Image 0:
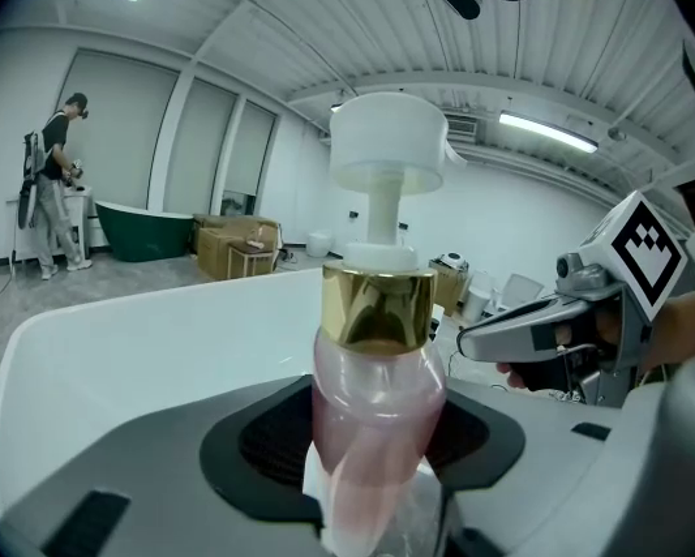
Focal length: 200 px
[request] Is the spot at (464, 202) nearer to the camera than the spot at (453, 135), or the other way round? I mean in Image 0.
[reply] the spot at (453, 135)
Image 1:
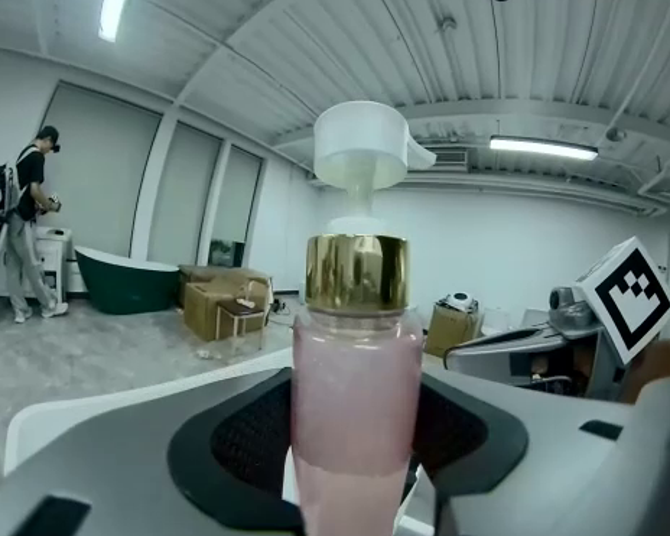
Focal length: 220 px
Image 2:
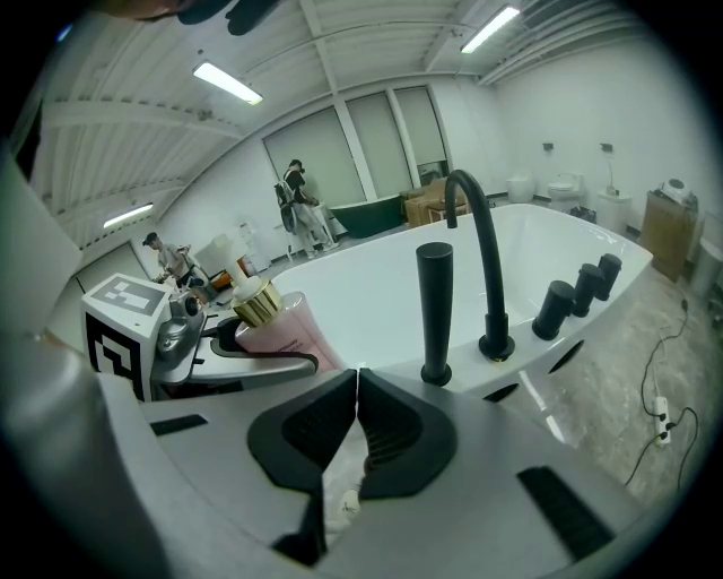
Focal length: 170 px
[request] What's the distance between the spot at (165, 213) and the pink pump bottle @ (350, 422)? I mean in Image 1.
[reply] ~370cm
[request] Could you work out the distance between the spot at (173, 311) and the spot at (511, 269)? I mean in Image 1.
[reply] ~480cm
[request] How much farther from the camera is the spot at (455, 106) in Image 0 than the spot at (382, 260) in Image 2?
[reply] 114cm
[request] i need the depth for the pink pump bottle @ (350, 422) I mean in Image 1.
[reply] ~8cm
